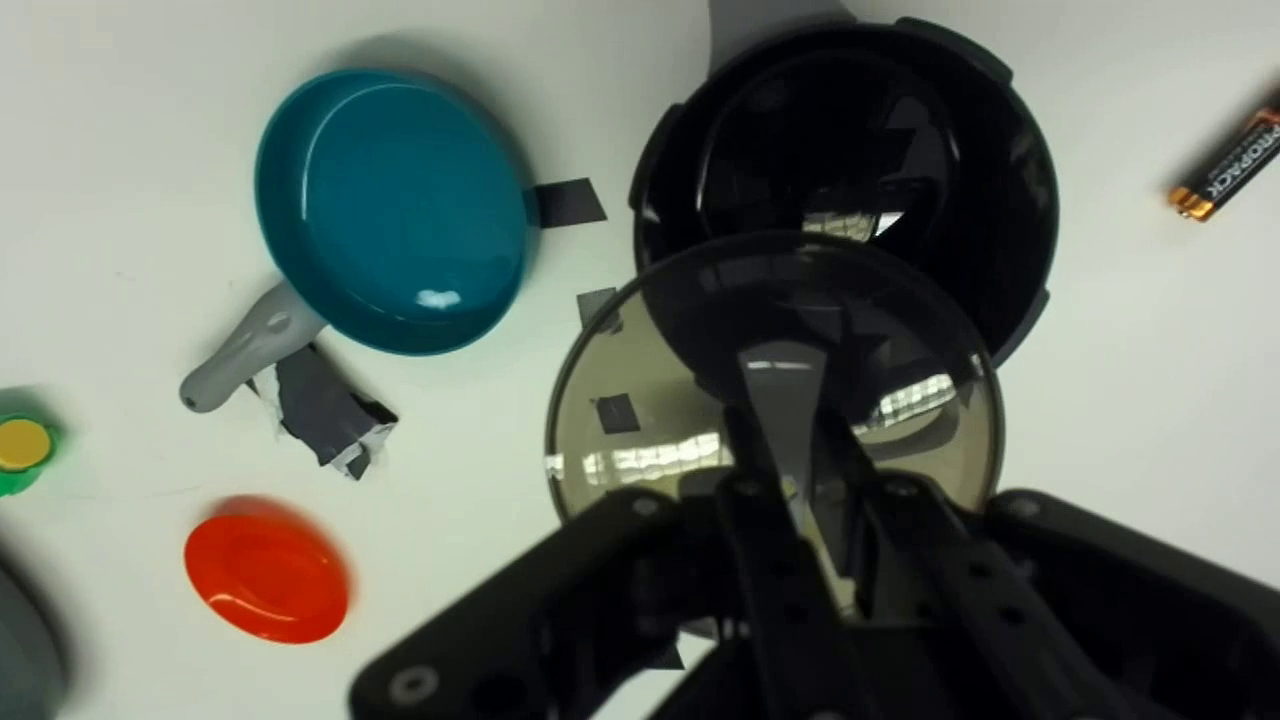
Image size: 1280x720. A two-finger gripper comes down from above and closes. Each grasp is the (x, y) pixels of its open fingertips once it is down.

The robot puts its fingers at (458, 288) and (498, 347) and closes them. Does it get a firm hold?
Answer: Yes

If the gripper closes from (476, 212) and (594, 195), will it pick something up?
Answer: Yes

